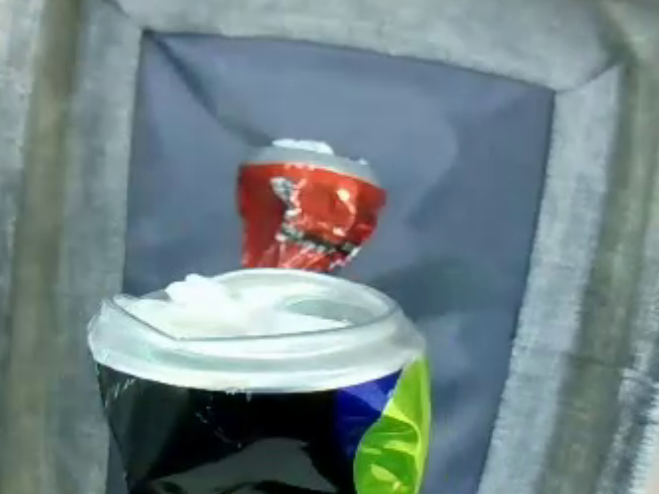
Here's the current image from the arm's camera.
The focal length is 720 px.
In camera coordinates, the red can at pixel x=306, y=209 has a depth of 8.6 inches.
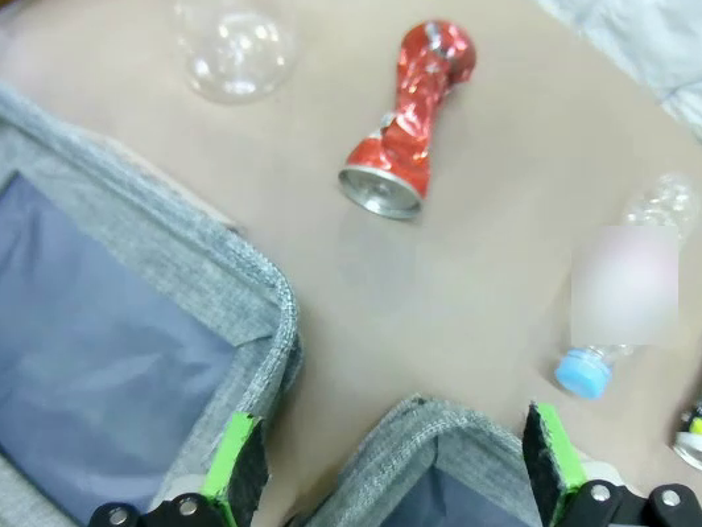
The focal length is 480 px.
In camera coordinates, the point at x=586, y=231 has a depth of 12.2 inches.
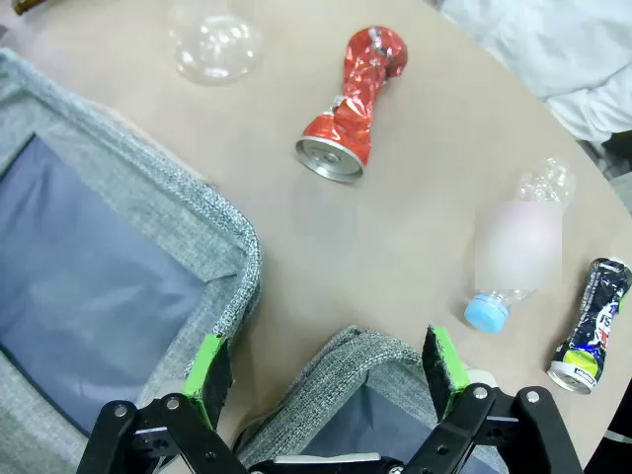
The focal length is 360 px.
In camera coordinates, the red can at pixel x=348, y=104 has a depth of 9.4 inches.
